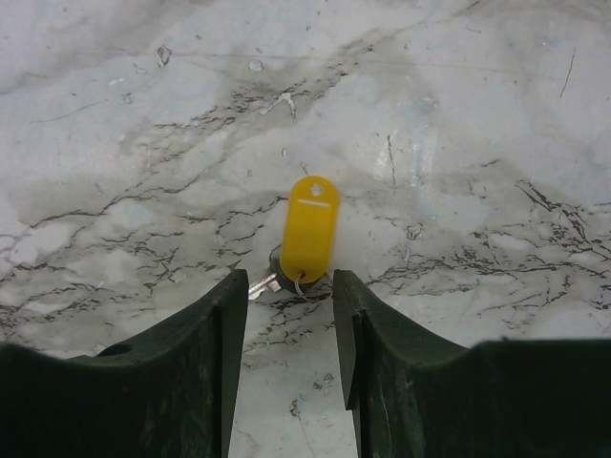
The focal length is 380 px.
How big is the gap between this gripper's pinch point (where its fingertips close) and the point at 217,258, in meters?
0.046

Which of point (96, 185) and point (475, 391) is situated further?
point (96, 185)

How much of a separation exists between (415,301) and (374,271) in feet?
0.081

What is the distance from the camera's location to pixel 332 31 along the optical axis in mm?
162

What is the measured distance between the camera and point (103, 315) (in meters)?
0.183

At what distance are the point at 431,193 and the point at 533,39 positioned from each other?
78mm

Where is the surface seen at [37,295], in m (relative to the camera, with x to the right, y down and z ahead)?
(-0.133, 0.032, 0.183)

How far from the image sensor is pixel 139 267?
0.588 ft

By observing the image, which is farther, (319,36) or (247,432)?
(247,432)

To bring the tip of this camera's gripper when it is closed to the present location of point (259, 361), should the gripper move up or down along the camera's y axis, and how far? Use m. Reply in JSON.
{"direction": "down", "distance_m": 0.046}

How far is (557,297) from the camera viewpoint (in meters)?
0.175

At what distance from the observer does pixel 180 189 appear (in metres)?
0.173

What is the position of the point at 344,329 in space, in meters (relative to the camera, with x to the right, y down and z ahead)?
(0.011, 0.029, 0.112)

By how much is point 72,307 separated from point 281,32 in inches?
6.43

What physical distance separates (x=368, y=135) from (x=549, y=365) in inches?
5.72

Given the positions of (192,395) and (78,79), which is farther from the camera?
(78,79)

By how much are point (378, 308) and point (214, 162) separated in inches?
4.21

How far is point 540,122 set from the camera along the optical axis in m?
0.165

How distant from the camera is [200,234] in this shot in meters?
0.176

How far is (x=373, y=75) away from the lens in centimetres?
16.4

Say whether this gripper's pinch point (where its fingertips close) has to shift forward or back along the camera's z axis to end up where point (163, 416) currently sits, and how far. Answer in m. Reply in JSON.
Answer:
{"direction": "back", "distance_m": 0.090}

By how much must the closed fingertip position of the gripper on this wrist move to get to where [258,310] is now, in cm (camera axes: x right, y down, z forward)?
(-1.7, 2.0, 3.1)

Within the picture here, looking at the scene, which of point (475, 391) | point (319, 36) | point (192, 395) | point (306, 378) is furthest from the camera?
point (306, 378)

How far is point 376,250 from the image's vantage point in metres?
0.175

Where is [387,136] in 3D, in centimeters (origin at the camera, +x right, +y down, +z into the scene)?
(3.6, -4.2, 16.7)

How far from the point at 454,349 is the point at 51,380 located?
0.065 metres

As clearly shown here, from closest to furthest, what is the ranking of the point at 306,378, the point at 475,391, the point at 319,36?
the point at 475,391, the point at 319,36, the point at 306,378
